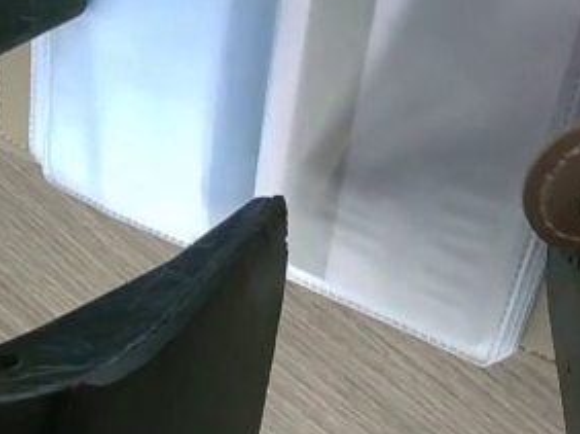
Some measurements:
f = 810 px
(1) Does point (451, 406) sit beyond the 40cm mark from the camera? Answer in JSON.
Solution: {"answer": false}
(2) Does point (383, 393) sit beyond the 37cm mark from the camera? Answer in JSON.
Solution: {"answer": false}
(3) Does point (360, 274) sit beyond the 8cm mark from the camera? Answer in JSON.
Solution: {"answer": true}
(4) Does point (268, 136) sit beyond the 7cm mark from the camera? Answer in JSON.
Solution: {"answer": true}
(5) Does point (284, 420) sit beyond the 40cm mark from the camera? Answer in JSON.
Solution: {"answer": false}
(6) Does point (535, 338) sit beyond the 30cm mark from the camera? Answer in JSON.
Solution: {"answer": false}
